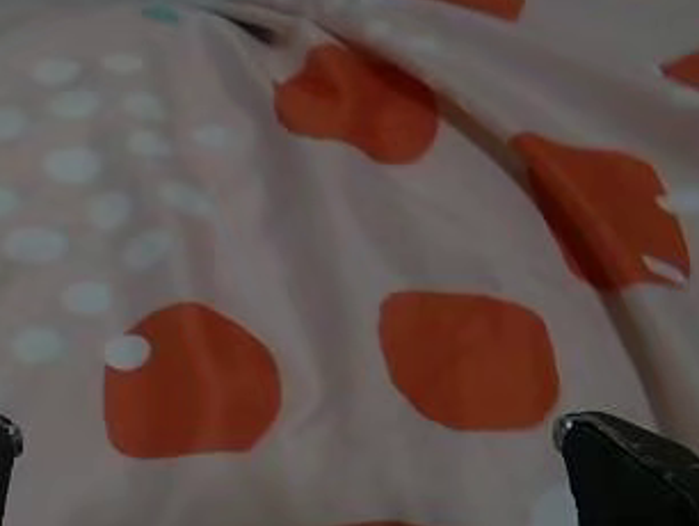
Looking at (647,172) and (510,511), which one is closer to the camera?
(510,511)

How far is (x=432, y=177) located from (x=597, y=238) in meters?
0.049

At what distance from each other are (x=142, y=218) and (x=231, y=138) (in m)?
0.040

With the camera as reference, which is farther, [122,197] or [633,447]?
[122,197]

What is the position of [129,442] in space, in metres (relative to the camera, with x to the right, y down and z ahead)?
(-0.057, 0.046, 0.233)

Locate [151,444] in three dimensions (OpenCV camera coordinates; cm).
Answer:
(-5.0, 4.6, 23.2)

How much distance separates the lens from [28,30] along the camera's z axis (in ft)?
1.120

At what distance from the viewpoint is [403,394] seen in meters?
0.237

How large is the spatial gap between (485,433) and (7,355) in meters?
0.131

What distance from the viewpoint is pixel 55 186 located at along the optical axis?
0.946ft

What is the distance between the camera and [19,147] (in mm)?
300

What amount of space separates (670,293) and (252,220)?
11.2 centimetres

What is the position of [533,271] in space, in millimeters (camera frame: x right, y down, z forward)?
(48, 3, 256)

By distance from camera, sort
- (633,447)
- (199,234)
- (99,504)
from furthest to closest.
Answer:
(199,234) → (99,504) → (633,447)

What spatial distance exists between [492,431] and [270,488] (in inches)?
2.20

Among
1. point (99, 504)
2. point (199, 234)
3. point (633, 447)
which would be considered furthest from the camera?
point (199, 234)

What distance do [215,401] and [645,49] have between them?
6.66 inches

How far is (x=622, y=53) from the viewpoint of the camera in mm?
299

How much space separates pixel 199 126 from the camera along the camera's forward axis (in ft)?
0.975

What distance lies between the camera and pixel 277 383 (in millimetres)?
239

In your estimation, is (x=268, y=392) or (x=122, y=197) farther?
(x=122, y=197)

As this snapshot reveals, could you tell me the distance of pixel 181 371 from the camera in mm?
244

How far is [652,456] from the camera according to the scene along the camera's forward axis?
0.098 metres
